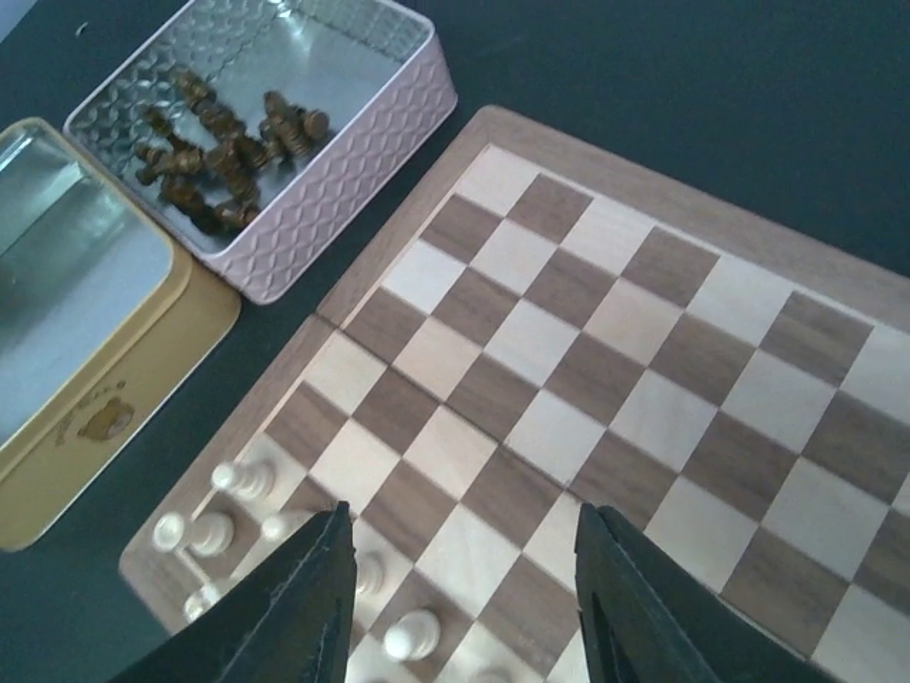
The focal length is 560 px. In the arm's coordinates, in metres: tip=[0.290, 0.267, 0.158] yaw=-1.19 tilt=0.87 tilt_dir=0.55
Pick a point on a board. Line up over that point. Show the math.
Board: pixel (566, 327)
Spot straight below the gripper: (530, 559)
Gap right in the picture ~ 0.021 m
Gap up in the picture ~ 0.092 m
Picture right, in the arm's axes = (cos(yaw), sin(yaw)) = (cos(-1.19), sin(-1.19)) = (0.372, -0.928)
Picture up, in the arm's axes = (-sin(yaw), cos(yaw)) = (0.928, 0.372)
Move = gap right * picture right + gap up * picture up = 0.021 * (0.372, -0.928) + 0.092 * (0.928, 0.372) = (0.093, 0.015) m
Target = tip + move = (0.290, 0.267) + (0.093, 0.015) = (0.383, 0.282) m
Length of the move = sqrt(0.093**2 + 0.015**2) = 0.094 m
Lined up already (within 0.02 m)? 0.094 >= 0.02, so no
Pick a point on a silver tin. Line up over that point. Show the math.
Silver tin: pixel (359, 60)
Spot straight below the gripper: (530, 559)
Gap right in the picture ~ -0.095 m
Gap up in the picture ~ 0.301 m
Picture right, in the arm's axes = (cos(yaw), sin(yaw)) = (cos(-1.19), sin(-1.19)) = (0.372, -0.928)
Picture up, in the arm's axes = (-sin(yaw), cos(yaw)) = (0.928, 0.372)
Move = gap right * picture right + gap up * picture up = -0.095 * (0.372, -0.928) + 0.301 * (0.928, 0.372) = (0.244, 0.200) m
Target = tip + move = (0.290, 0.267) + (0.244, 0.200) = (0.534, 0.467) m
Length of the move = sqrt(0.244**2 + 0.200**2) = 0.315 m
Lined up already (within 0.02 m)? 0.315 >= 0.02, so no
